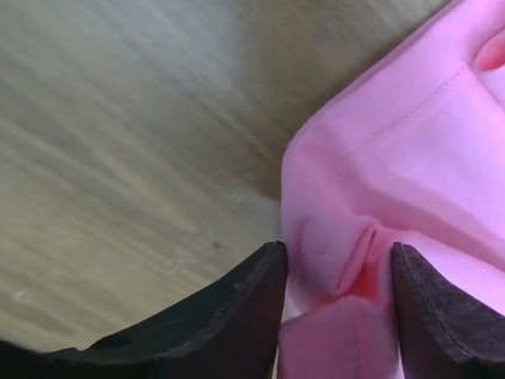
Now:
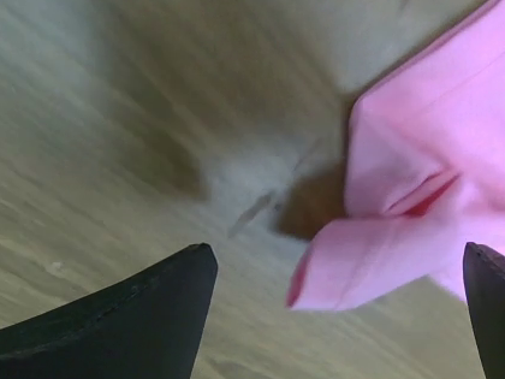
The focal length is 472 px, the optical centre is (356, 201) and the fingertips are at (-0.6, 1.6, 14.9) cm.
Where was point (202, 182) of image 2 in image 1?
[136, 222]
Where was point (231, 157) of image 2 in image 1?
[160, 198]
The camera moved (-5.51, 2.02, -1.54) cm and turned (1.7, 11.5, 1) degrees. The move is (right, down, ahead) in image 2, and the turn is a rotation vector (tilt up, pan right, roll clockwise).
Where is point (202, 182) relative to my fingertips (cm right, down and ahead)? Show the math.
In image 1: (136, 222)
Lens distortion: small
Without the rotation = (136, 222) rotated by (-1.7, -11.5, -1) degrees = (7, 245)
Disparity in x = 7 − 202 = -195 px
Pixels from centre = 7 − 356 = -349 px
Depth = (focal length × move right − pixels from centre × move ahead) ÷ disparity = (472 × (-5.51) − (-349) × (-1.54)) ÷ (-195) = (-2600.72 − 537.46) ÷ (-195) = -3138.18 ÷ (-195) = 16.1 cm
Right of the camera = (x − centre x) × depth ÷ focal length = (202 − 356) × 16.1 ÷ 472 = -5.3 cm
Down from the camera = (y − centre y) × depth ÷ focal length = (182 − 201) × 16.1 ÷ 472 = -0.6 cm
From the fingertips = (right, down, depth) − fingertips = (-5.3, -0.6, 16.1) − (-0.6, 1.6, 14.9) = (-4.7, -2.2, 1.2) cm
Is that point where the fingertips would close? no
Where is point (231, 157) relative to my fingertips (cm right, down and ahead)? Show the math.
In image 1: (160, 198)
Lens distortion: small
Without the rotation = (160, 198) rotated by (-1.7, -11.5, -1) degrees = (37, 217)
Disparity in x = 37 − 231 = -194 px
Pixels from centre = 37 − 356 = -319 px
Depth = (focal length × move right − pixels from centre × move ahead) ÷ disparity = (472 × (-5.51) − (-319) × (-1.54)) ÷ (-194) = (-2600.72 − 491.26) ÷ (-194) = -3091.98 ÷ (-194) = 15.9 cm
Right of the camera = (x − centre x) × depth ÷ focal length = (231 − 356) × 15.9 ÷ 472 = -4.2 cm
Down from the camera = (y − centre y) × depth ÷ focal length = (157 − 201) × 15.9 ÷ 472 = -1.5 cm
From the fingertips = (right, down, depth) − fingertips = (-4.2, -1.5, 15.9) − (-0.6, 1.6, 14.9) = (-3.6, -3.1, 1.0) cm
Is that point where the fingertips would close? no
